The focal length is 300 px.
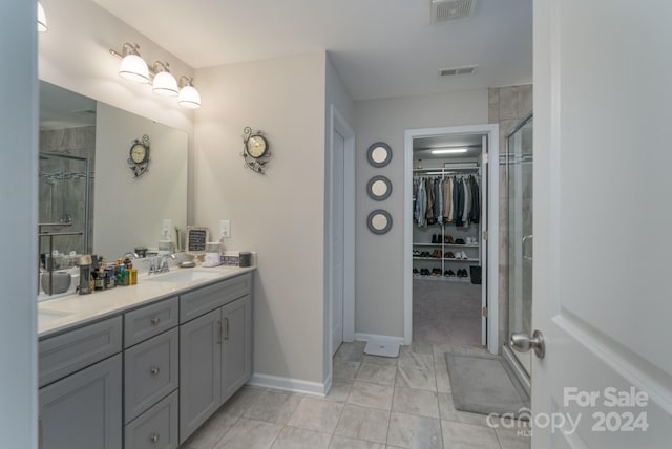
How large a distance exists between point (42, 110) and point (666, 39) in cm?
222

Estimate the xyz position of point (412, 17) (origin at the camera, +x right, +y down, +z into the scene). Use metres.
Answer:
(0.48, -1.31, 1.89)

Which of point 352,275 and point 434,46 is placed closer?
point 434,46

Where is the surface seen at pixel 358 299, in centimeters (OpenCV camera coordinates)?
(25, 82, 328)

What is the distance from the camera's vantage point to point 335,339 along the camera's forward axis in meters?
2.94

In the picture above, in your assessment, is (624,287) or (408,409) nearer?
(624,287)

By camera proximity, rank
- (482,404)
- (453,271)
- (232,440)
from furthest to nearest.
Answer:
(453,271), (482,404), (232,440)

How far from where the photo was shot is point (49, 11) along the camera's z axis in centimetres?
153

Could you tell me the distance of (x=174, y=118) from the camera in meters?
2.33

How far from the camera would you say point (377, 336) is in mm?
3209

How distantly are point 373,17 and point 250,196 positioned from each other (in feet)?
4.94

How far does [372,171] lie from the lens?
3.24 m

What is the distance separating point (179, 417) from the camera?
160 centimetres

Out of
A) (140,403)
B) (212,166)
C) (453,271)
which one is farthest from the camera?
(453,271)

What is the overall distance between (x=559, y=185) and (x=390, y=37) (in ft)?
6.26

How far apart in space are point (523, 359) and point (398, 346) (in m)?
1.09

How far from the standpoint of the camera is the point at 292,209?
2293 mm

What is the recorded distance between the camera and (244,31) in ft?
6.64

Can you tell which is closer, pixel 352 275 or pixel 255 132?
pixel 255 132

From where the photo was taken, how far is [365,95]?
314 centimetres

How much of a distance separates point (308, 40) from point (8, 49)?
208 cm

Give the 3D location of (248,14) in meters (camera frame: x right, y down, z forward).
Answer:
(-0.54, -1.30, 1.85)

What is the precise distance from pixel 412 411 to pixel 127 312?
1833 millimetres
